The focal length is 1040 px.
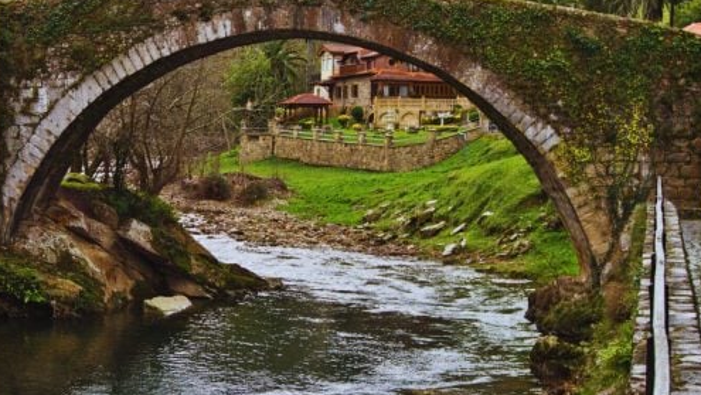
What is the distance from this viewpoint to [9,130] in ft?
65.6

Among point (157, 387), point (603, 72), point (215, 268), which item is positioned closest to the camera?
point (157, 387)

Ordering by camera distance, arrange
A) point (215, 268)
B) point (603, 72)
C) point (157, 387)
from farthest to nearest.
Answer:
1. point (215, 268)
2. point (603, 72)
3. point (157, 387)

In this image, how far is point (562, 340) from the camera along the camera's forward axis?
16071 mm

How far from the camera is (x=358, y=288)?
23861mm

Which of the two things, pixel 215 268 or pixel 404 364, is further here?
pixel 215 268

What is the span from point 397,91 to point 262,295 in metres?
44.5

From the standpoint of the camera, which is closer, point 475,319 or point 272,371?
point 272,371

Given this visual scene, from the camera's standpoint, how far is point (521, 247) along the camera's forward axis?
92.1ft

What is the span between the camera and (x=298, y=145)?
58.2 m

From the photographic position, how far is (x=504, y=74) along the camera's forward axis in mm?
18362

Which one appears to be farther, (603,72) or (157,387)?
(603,72)

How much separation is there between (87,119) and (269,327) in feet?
18.5

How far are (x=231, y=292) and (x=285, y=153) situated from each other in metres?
37.0

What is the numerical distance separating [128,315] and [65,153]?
3.74m

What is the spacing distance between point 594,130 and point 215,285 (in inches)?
354

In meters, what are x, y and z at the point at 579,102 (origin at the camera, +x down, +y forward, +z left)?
(-1.67, 18.28, -4.04)

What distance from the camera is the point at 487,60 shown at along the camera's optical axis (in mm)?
18401

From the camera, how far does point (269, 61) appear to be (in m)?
67.6

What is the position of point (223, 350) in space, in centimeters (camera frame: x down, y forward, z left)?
(253, 1716, 211)

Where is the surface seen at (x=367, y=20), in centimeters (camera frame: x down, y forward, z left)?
(-324, 1894, -31)

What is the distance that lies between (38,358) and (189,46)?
6.52m

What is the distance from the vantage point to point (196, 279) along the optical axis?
22.5m
